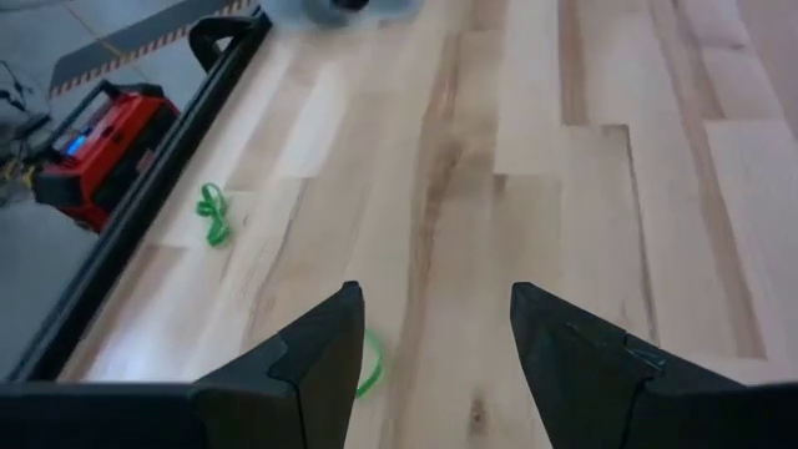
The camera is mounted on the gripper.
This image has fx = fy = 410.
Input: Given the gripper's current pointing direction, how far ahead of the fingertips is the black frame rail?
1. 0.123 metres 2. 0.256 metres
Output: 1. 0.123 metres
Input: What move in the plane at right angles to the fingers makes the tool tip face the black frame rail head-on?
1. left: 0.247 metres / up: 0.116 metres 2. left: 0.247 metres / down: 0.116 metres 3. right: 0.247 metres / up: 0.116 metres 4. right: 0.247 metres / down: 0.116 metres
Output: 2. left: 0.247 metres / down: 0.116 metres
